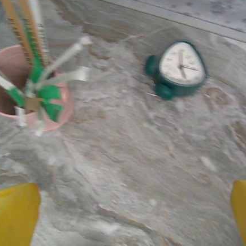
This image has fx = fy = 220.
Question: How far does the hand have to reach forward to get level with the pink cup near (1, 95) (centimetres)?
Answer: ~21.1 centimeters

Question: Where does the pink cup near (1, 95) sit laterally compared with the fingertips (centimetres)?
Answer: left 18.2 centimeters

